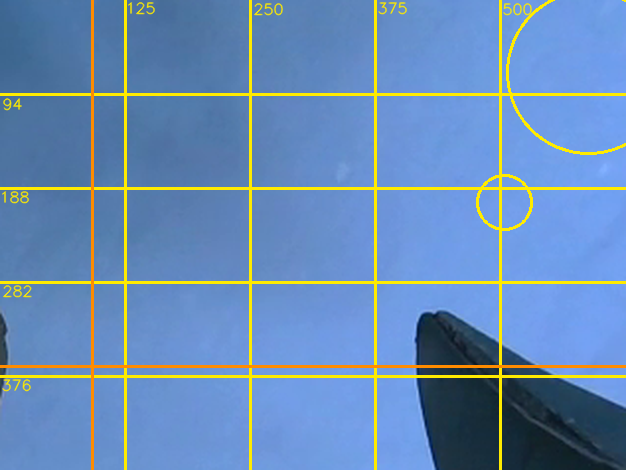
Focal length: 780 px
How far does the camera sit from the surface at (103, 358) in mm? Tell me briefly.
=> Roughly 226 millimetres.
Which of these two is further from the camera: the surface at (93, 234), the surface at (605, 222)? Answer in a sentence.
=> That's the surface at (605, 222).
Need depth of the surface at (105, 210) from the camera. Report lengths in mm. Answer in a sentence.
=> I'd say 200 millimetres.
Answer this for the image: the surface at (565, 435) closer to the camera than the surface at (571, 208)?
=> yes
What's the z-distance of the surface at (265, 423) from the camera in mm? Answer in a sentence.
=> It's 268 millimetres away.
